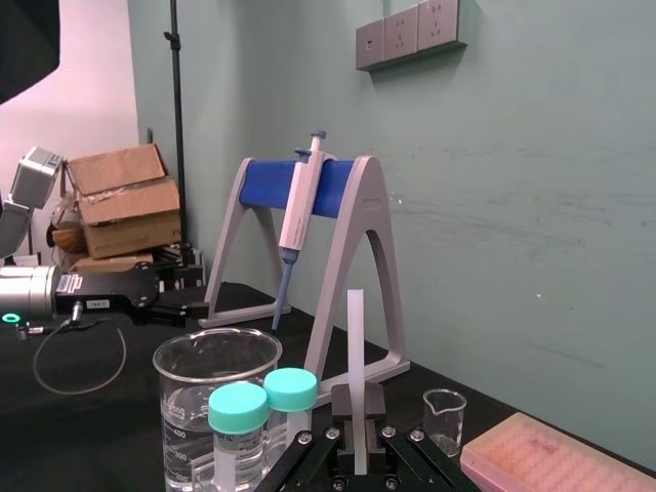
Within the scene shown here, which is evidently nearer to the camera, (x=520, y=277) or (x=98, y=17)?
(x=520, y=277)

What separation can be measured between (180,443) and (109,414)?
0.191 m

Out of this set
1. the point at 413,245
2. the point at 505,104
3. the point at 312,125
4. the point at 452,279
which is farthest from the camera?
the point at 312,125

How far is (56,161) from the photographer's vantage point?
0.353 meters

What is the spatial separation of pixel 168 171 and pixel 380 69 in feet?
4.842

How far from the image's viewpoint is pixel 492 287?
736mm

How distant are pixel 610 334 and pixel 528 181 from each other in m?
0.264

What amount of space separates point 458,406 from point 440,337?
481 mm

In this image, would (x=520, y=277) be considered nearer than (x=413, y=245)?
Yes

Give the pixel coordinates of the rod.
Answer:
[356,347]

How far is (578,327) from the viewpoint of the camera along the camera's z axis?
0.629 metres

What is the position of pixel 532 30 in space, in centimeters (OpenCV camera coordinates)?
(31.6, -35.1, 63.1)

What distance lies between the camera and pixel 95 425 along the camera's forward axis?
396 millimetres

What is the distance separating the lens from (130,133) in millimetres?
2354

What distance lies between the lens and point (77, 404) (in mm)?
431

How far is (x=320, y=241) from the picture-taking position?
1097 mm

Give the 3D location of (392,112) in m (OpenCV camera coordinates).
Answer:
(0.129, -0.302, 0.868)

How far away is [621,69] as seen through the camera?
0.550 m
